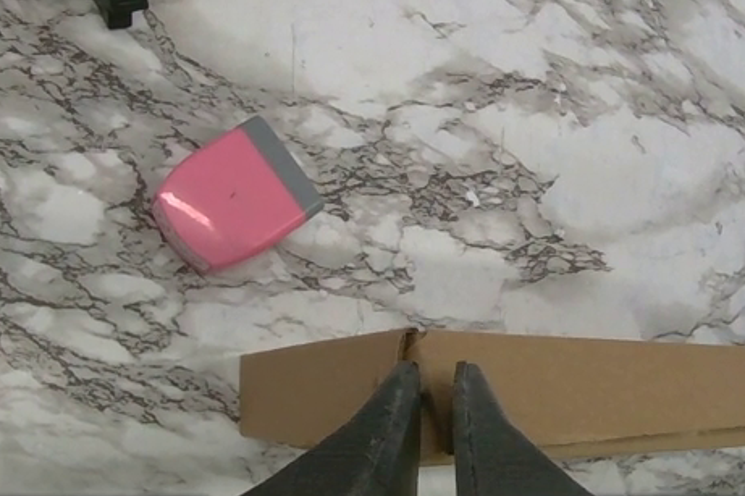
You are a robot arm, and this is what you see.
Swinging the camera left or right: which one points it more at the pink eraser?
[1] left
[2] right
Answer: [1]
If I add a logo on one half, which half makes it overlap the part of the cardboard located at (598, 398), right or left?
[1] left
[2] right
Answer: [2]
